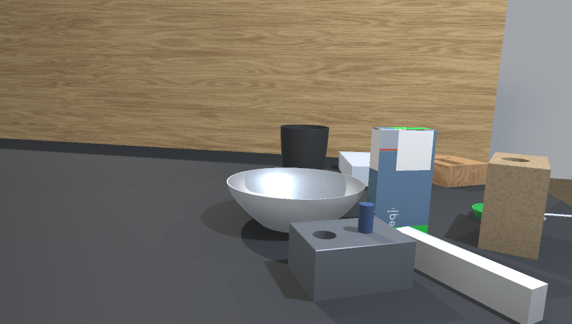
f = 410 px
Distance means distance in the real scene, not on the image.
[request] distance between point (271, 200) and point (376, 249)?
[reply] about 11 centimeters
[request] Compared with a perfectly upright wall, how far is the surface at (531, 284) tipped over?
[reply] about 89°
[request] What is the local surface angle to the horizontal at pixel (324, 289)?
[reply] about 90°
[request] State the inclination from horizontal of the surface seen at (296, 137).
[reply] about 87°
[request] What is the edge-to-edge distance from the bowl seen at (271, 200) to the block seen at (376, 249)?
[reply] about 3 centimeters
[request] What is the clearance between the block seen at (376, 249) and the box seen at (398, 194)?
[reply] about 4 centimeters
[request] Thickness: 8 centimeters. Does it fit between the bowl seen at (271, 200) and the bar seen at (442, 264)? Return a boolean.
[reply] false
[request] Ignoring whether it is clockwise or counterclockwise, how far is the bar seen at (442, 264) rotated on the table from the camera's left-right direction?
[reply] about 61°
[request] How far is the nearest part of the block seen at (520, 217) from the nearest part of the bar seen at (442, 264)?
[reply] about 7 centimeters
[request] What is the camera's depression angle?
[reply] about 10°
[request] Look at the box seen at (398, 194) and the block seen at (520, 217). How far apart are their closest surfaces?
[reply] about 4 centimeters
